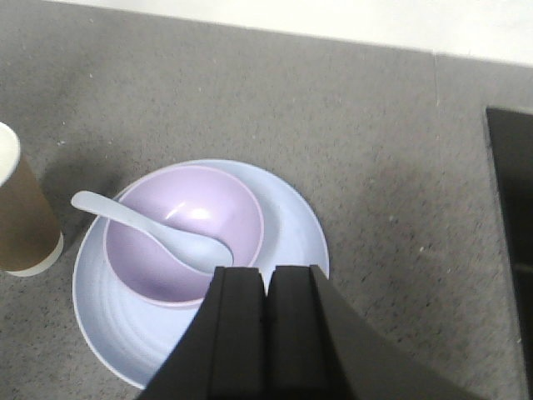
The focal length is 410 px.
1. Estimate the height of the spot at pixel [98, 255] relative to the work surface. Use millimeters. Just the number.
19
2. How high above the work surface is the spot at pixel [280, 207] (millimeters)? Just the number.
21
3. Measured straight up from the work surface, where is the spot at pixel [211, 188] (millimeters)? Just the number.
40
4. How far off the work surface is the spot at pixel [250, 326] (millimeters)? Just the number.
272
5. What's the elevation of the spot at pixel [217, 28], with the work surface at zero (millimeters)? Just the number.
0
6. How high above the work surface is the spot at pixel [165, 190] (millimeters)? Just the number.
40
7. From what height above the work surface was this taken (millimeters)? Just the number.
360
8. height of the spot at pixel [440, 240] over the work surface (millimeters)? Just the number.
0
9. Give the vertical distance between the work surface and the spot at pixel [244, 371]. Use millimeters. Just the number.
281
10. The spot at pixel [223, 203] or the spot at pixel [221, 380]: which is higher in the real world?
spot at pixel [221, 380]
